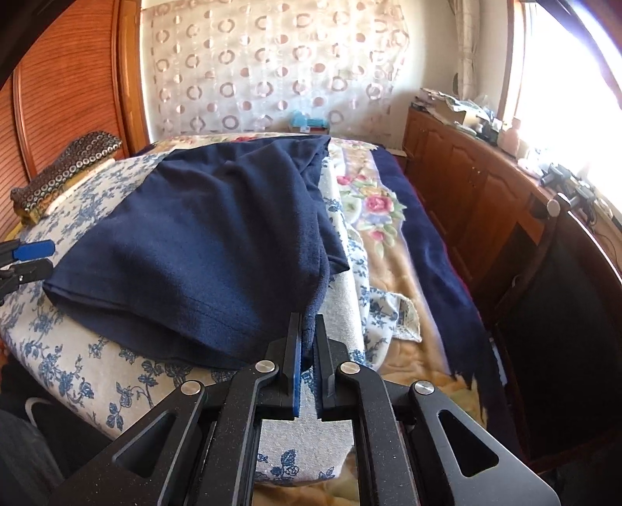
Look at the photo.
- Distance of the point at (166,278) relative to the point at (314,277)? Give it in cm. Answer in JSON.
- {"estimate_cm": 9.2}
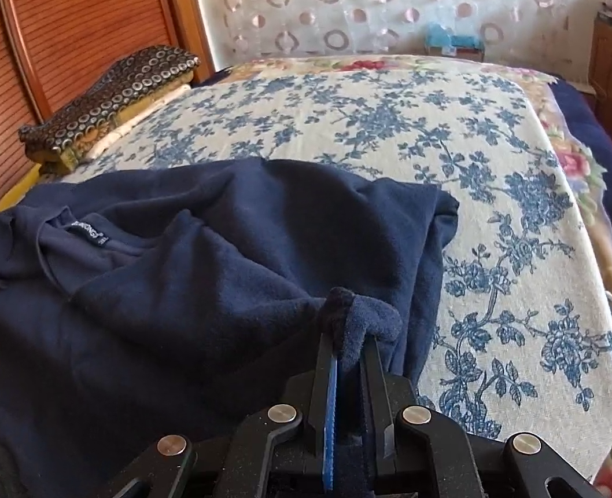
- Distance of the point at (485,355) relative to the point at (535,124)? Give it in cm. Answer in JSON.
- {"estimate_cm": 25.6}
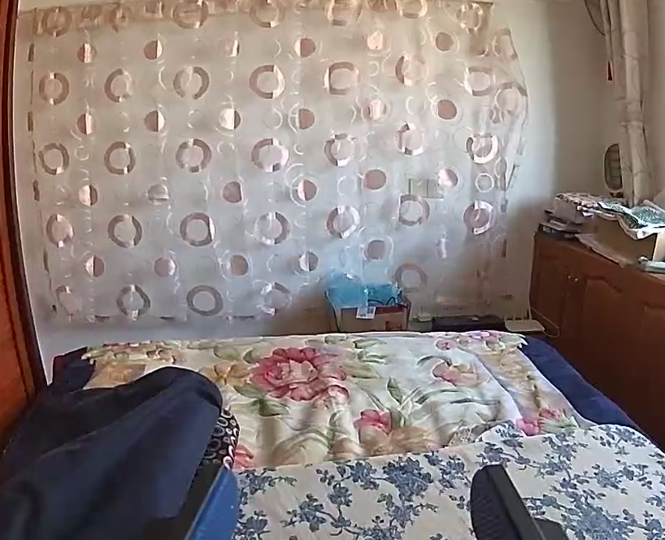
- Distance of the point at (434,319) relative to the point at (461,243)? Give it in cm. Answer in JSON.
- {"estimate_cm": 36.4}
